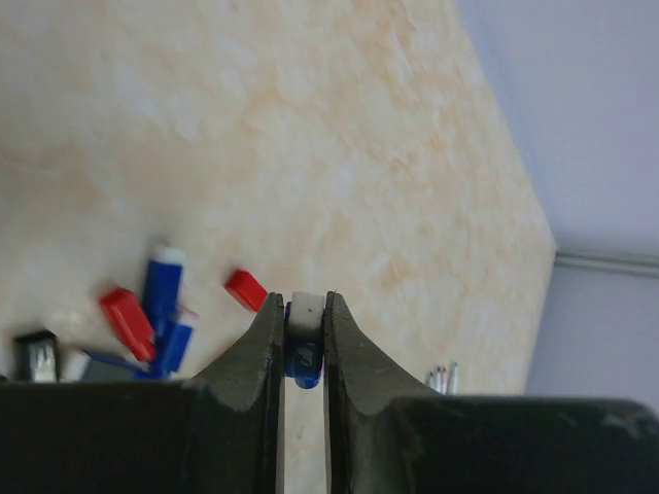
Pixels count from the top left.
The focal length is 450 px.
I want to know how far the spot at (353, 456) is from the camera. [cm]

6.1cm

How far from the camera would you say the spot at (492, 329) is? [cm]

60.1cm

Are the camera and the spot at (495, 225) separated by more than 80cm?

no

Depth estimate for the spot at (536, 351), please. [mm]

855mm

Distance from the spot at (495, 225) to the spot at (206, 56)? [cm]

44.2cm

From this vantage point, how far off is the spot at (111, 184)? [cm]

18.5cm

